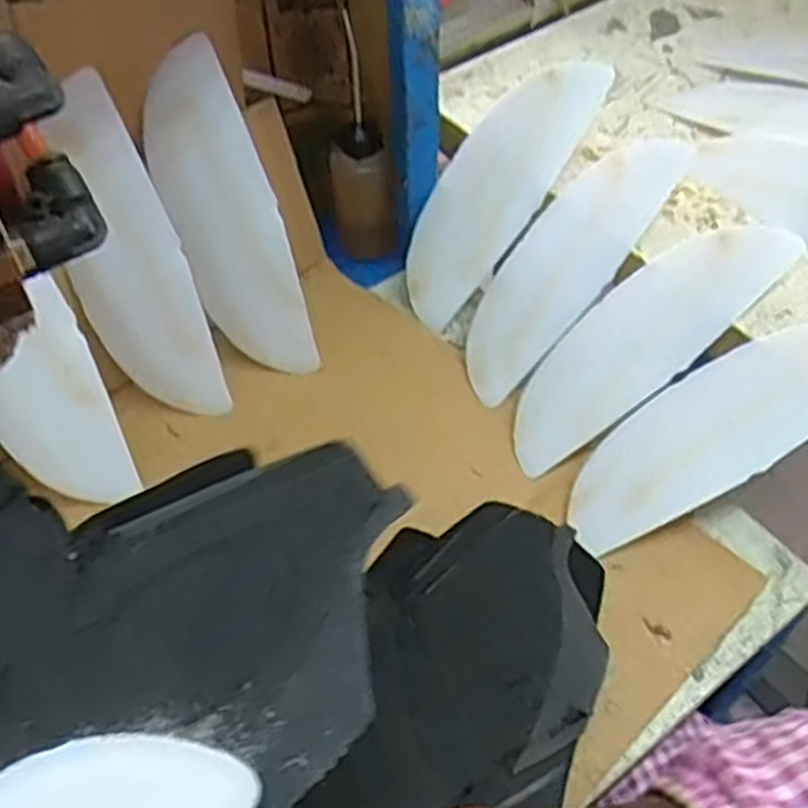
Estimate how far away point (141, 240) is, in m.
0.531
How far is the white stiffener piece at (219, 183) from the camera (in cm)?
56.6
